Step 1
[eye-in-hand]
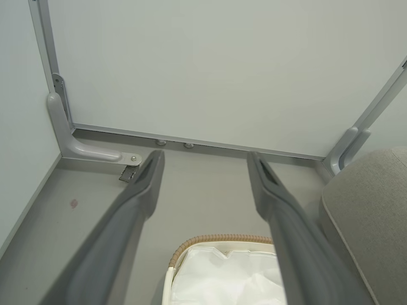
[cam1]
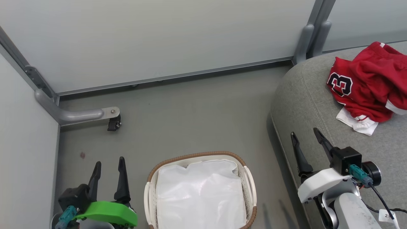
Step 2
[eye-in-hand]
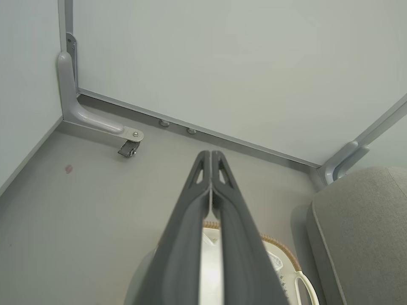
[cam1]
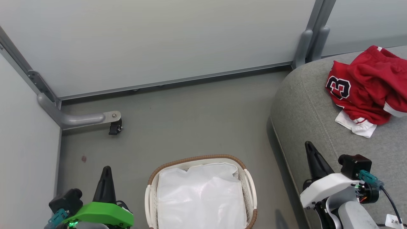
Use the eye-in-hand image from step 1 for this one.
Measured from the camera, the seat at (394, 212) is 41 centimeters away.
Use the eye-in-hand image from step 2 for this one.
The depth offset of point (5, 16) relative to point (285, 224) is -41 centimeters.
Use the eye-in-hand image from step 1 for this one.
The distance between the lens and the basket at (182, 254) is 38 centimeters.
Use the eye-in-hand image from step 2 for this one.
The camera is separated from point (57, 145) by 57 centimeters.
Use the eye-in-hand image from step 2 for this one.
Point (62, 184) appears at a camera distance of 51 centimeters.
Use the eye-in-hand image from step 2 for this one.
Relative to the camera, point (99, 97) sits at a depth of 65 centimeters.
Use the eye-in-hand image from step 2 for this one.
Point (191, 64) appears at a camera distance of 56 centimeters.
